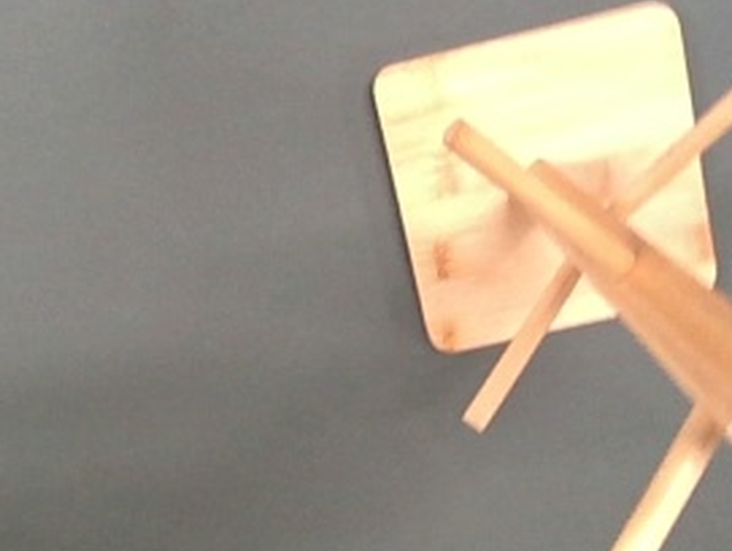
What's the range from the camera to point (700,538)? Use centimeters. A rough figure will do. ~63 centimeters.
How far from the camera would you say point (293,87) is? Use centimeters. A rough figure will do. ~56 centimeters.
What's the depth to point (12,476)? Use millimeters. ~609 millimeters.
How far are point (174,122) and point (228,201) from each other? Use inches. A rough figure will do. ~2 inches.
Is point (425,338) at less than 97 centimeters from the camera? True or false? True.
